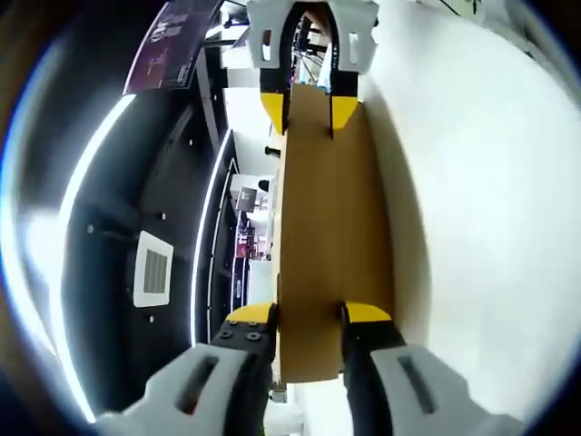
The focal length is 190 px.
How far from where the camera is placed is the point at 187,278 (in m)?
3.11

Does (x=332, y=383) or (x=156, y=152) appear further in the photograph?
(x=156, y=152)

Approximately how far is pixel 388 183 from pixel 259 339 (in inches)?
6.35

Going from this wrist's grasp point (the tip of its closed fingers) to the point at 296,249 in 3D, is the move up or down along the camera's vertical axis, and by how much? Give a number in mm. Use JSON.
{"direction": "up", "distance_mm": 31}

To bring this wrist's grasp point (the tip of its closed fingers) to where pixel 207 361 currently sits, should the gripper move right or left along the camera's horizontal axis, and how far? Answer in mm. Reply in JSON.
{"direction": "left", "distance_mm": 33}

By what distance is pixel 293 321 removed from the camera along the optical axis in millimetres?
111

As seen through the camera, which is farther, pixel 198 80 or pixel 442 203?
pixel 198 80

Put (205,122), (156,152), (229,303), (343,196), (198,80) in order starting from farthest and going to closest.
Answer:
(229,303), (205,122), (198,80), (156,152), (343,196)

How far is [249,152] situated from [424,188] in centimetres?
593.9

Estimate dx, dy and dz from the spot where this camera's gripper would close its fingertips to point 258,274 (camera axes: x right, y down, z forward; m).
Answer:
(-0.293, 0.305, 1.063)

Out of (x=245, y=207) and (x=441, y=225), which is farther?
(x=245, y=207)

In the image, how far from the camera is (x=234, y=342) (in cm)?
6.5

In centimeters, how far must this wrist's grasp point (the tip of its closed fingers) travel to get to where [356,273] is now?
4.4

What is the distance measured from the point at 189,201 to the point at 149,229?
50.55 inches

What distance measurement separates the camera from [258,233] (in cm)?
372.9

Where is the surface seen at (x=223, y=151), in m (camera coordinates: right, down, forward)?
(-2.157, -1.856, 4.610)

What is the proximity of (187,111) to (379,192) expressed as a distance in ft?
12.76

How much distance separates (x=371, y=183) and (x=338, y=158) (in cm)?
3.8

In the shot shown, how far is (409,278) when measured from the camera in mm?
123

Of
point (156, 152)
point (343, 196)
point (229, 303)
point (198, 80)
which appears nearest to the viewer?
point (343, 196)

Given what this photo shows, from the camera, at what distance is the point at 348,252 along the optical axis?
137mm

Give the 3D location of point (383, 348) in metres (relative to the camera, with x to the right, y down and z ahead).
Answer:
(0.032, 0.051, 0.059)

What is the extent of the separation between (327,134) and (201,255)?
4.57 m

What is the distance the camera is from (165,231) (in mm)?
2480

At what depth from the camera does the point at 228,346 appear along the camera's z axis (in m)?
0.06

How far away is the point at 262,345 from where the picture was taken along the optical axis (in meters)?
0.07

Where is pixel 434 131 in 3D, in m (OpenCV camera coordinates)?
(0.092, -0.062, 0.101)
